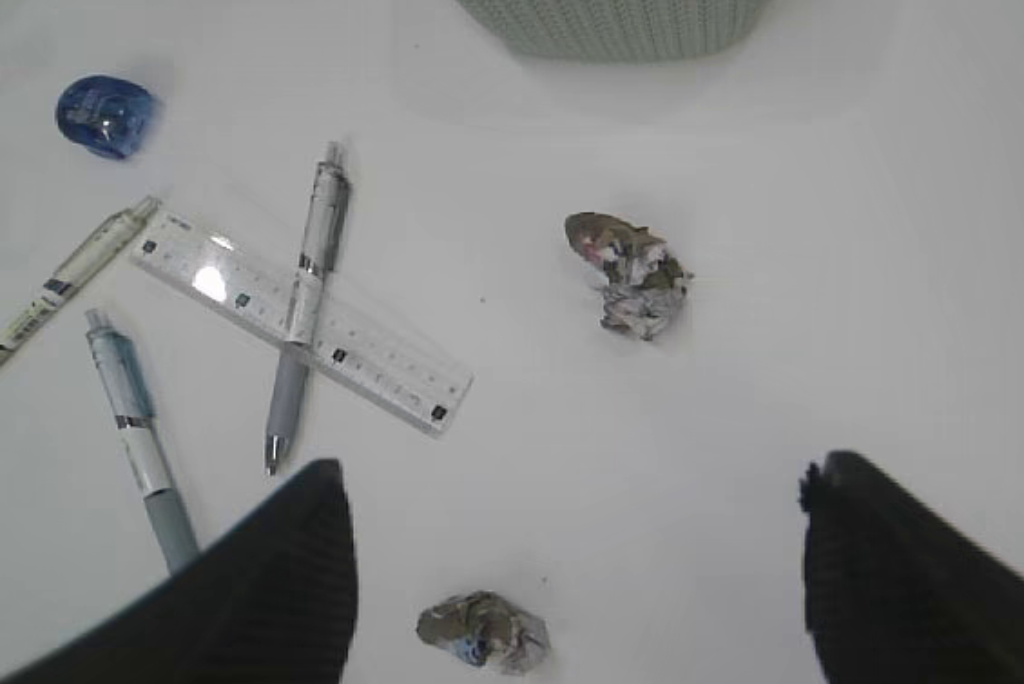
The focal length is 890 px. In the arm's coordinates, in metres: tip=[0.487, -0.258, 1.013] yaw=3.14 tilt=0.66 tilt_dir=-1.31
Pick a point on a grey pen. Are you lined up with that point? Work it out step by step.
Grey pen: at (332, 187)
Spot straight below the gripper: (685, 476)
Error right in the picture ~ -0.153 m
Error up in the picture ~ 0.130 m
Picture right, in the arm's axes = (cos(yaw), sin(yaw)) = (cos(3.14), sin(3.14)) = (-1.000, 0.002)
Picture up, in the arm's axes = (-sin(yaw), cos(yaw)) = (-0.002, -1.000)
Move = error right * picture right + error up * picture up = -0.153 * (-1.000, 0.002) + 0.130 * (-0.002, -1.000) = (0.153, -0.130) m
New position = tip + move = (0.487, -0.258) + (0.153, -0.130) = (0.640, -0.388) m
Distance to move = sqrt(0.153**2 + (-0.130)**2) = 0.201 m
Lined up (within 0.02 m)? 0.201 >= 0.02, so no
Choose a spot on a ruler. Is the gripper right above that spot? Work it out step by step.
Ruler: at (396, 372)
Spot straight below the gripper: (685, 476)
Error right in the picture ~ -0.120 m
Error up in the picture ~ 0.045 m
Picture right, in the arm's axes = (cos(yaw), sin(yaw)) = (cos(3.14), sin(3.14)) = (-1.000, 0.002)
Picture up, in the arm's axes = (-sin(yaw), cos(yaw)) = (-0.002, -1.000)
Move = error right * picture right + error up * picture up = -0.120 * (-1.000, 0.002) + 0.045 * (-0.002, -1.000) = (0.120, -0.045) m
New position = tip + move = (0.487, -0.258) + (0.120, -0.045) = (0.607, -0.303) m
Distance to move = sqrt(0.120**2 + (-0.045)**2) = 0.128 m
Lined up (within 0.02 m)? 0.128 >= 0.02, so no
